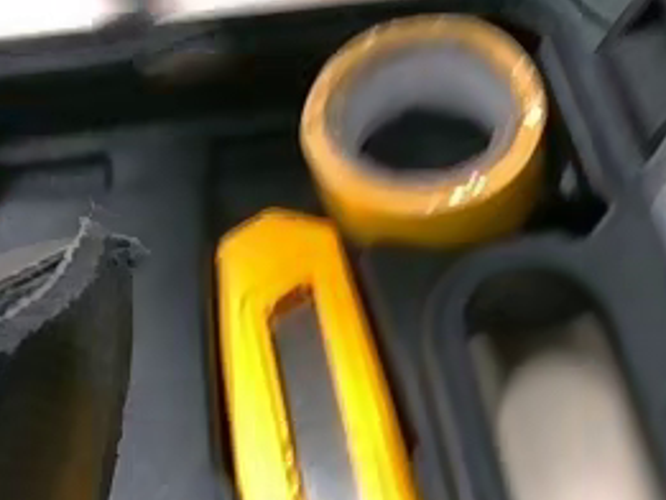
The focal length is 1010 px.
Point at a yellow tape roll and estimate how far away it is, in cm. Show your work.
Location: (422, 65)
Edge pixels: (302, 131), (542, 131)
Size in pixels = 542 - 302 = 240 px
Actual size ≈ 4.9 cm
Depth = focal length * actual size / size in pixels = 1010 * 4.9 / 240 = 20.6 cm
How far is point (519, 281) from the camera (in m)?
0.19
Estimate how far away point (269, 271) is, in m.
0.19
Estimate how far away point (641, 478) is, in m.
0.17
